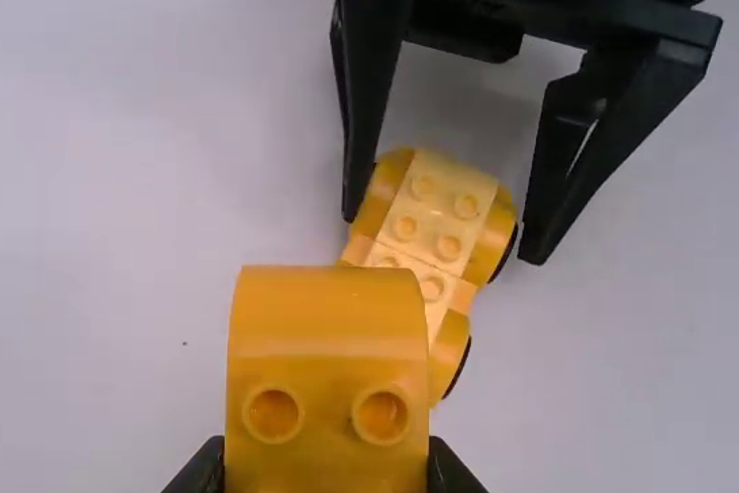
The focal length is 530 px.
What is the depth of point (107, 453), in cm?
20.1
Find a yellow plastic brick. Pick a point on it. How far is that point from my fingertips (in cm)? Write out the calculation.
Where the fingertips would meet: pixel (320, 468), depth ≈ 9.5 cm
Yellow plastic brick: pixel (328, 358), depth ≈ 8.5 cm
Forward = object depth − fingertip depth = 8.5 − 9.5 = -1.0 cm
Right of the fingertips ≈ 0.1 cm
Down from the fingertips ≈ -2.1 cm
Straight-line distance = √(forward² + right² + down²) = √((-1.0)² + 0.1² + (-2.1)²) = 2.3 cm
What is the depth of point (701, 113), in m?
0.236
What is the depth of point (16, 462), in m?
0.200
